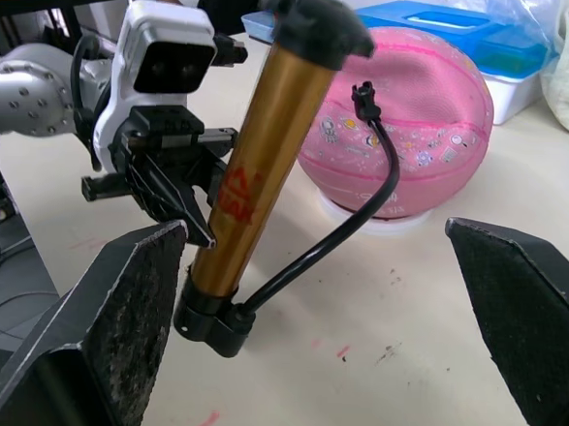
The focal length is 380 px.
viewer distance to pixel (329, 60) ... 0.144 meters.
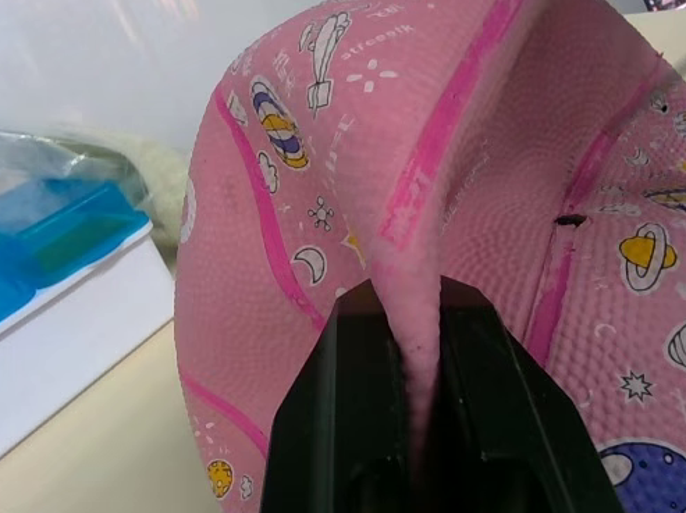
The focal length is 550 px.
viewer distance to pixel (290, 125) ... 0.109 meters.
